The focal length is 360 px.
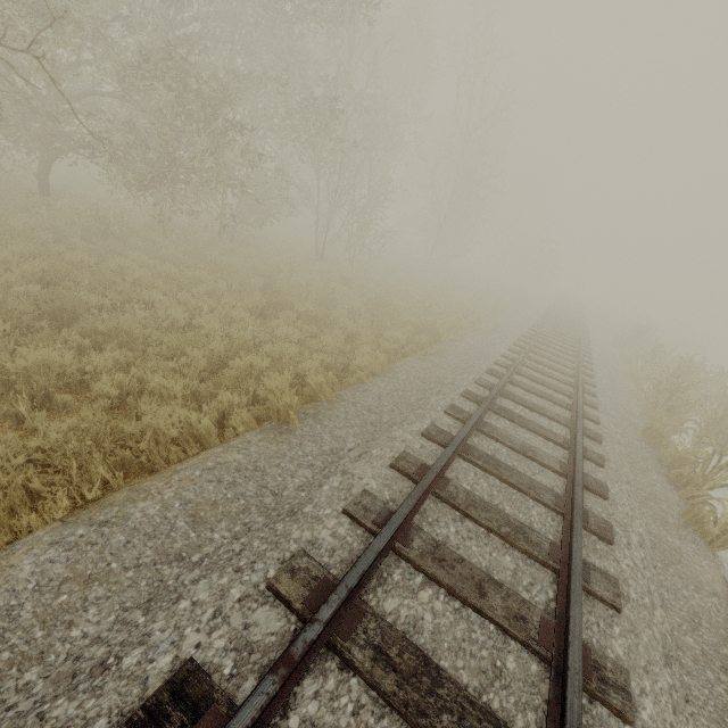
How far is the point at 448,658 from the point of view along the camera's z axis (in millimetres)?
2549

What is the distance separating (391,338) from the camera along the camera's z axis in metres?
9.60

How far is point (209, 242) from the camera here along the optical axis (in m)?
13.1

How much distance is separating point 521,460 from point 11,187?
60.8 feet

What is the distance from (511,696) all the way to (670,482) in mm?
6134

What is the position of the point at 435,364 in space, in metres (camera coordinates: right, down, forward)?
(1.65, 0.01, 8.43)

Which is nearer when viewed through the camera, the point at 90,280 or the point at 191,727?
the point at 191,727

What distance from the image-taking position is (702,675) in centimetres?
318

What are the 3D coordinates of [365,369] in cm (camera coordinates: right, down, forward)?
(3, 9, 667)

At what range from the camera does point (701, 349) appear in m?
33.3

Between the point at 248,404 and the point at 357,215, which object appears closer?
the point at 248,404

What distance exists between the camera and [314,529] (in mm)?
3180

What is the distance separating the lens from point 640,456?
707 centimetres

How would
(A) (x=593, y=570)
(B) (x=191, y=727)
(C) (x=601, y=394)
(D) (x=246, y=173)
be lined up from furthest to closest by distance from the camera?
(D) (x=246, y=173) > (C) (x=601, y=394) > (A) (x=593, y=570) > (B) (x=191, y=727)

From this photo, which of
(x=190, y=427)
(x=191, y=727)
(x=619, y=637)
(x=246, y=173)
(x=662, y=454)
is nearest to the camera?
(x=191, y=727)

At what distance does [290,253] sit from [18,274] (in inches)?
410

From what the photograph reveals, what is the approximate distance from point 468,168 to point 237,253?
21.9 m

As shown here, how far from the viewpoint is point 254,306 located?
8.90 metres

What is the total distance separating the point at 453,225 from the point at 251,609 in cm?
2815

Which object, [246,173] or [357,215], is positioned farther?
[357,215]

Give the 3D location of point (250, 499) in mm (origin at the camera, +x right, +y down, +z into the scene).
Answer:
(-1078, 1295, 3467)

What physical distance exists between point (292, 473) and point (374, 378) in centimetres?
323

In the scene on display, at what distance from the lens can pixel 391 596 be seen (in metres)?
2.84
